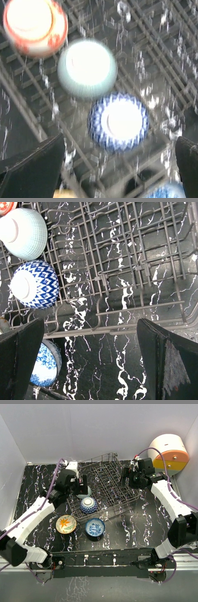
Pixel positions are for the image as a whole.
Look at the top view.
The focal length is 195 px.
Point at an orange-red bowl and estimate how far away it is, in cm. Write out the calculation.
Location: (35, 24)
Edge pixels: (3, 25), (67, 25)
Apparent span = 67 - 3 = 64 px
Physical span ≈ 10.3 cm
Depth = focal length × physical span / apparent span = 195 × 10.3 / 64 = 31.4 cm
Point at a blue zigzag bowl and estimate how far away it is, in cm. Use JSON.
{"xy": [117, 121], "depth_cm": 31.2}
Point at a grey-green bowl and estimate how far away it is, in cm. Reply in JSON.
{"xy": [87, 67], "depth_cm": 31.3}
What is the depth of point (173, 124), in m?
0.398
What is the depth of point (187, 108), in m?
0.407
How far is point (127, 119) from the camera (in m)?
0.316
